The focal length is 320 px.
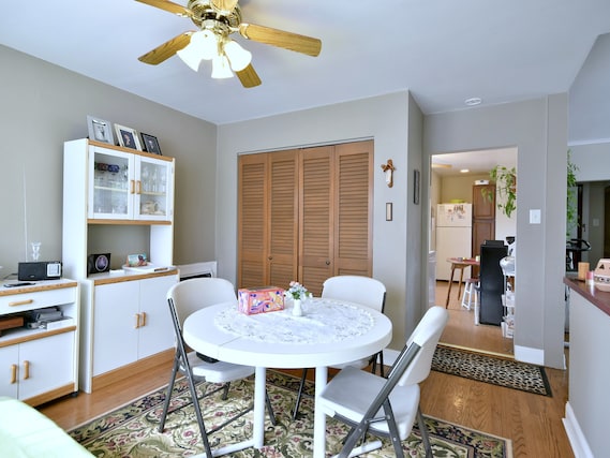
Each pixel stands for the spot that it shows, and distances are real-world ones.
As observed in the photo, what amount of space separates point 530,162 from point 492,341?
1.95 m

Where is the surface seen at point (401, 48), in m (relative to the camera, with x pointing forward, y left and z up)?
(2.21, -0.67, 1.24)

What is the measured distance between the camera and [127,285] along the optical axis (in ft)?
8.80

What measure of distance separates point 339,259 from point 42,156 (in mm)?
2605

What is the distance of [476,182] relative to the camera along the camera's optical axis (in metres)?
6.99

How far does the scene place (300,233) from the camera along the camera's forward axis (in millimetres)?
3477

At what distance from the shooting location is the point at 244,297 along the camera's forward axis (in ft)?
6.26

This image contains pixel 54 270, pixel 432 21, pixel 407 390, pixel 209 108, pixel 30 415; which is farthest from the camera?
pixel 209 108

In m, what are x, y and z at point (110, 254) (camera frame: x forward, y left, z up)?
(2.94, 1.71, -0.23)

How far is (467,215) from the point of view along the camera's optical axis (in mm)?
7075

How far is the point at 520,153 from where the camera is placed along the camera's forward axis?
3026 millimetres

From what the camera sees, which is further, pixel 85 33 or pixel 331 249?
pixel 331 249

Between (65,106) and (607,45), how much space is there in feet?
13.5

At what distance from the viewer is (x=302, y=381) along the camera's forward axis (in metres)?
2.14

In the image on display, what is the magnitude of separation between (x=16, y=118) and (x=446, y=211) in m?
7.28

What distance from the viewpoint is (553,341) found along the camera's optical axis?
113 inches

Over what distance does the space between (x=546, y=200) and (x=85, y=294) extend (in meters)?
3.95

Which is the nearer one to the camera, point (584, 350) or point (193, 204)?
point (584, 350)

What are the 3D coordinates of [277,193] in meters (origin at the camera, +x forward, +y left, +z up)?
(3.64, 0.31, 0.39)

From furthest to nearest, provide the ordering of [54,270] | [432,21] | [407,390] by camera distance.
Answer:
[54,270]
[432,21]
[407,390]

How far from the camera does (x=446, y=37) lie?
2.05 m

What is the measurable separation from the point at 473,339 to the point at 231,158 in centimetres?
350

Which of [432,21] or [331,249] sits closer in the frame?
[432,21]
